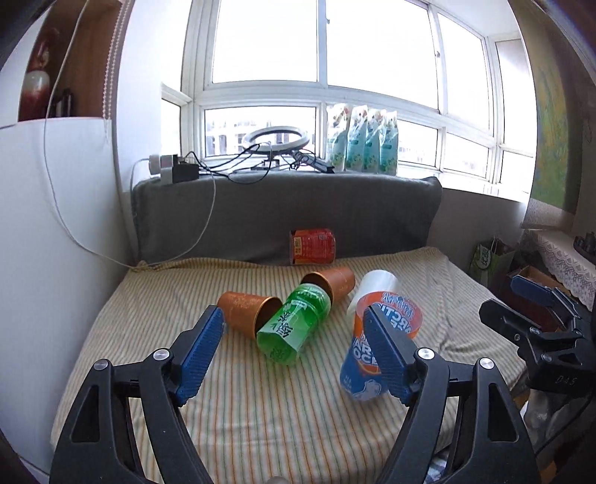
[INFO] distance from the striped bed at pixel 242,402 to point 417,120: 65 inches
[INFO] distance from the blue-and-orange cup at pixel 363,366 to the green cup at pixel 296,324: 4 inches
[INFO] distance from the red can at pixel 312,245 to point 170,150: 36 inches
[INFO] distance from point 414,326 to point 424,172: 59 inches
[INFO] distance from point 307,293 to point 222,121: 47 inches
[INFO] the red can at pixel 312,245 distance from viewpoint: 20 inches
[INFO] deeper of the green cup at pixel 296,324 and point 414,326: the green cup at pixel 296,324
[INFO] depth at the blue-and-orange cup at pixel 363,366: 8 inches
